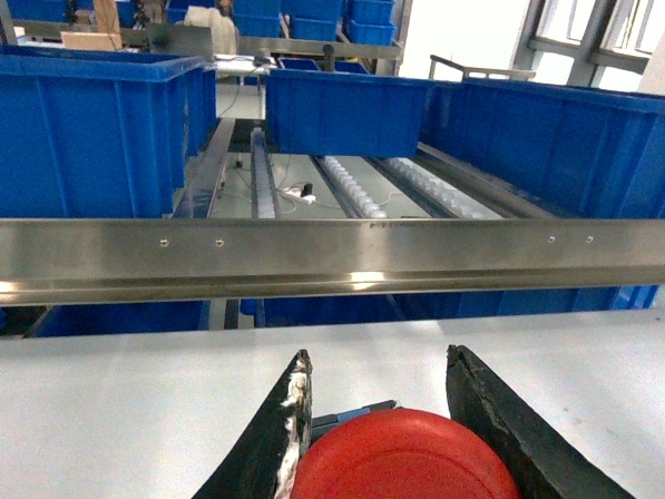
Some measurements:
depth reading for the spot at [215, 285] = 50.5 centimetres
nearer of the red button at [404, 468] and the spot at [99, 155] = the red button at [404, 468]
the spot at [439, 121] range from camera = 105.5 centimetres
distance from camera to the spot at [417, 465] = 6.6 centimetres
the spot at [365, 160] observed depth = 99.8 centimetres
